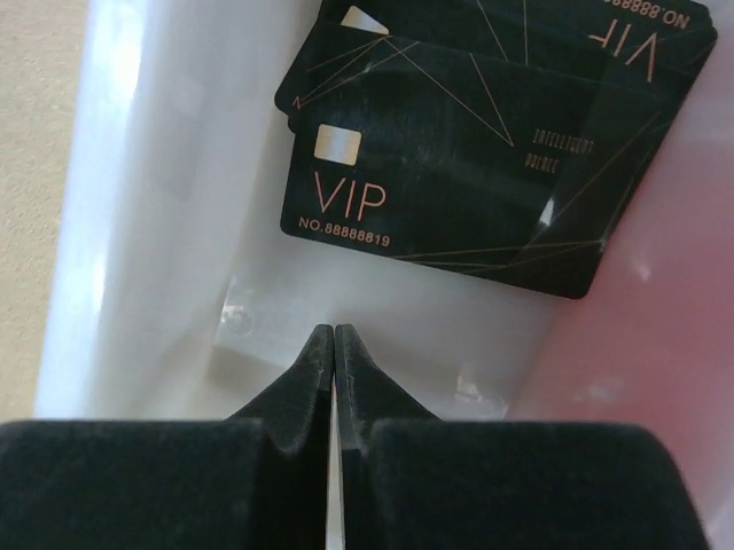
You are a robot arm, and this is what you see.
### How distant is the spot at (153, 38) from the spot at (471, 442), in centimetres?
roughly 6.4 centimeters

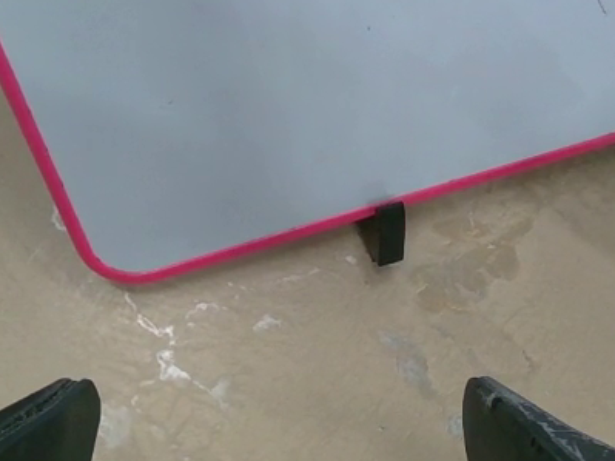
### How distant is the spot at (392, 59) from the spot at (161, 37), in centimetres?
roughly 8.9 centimeters

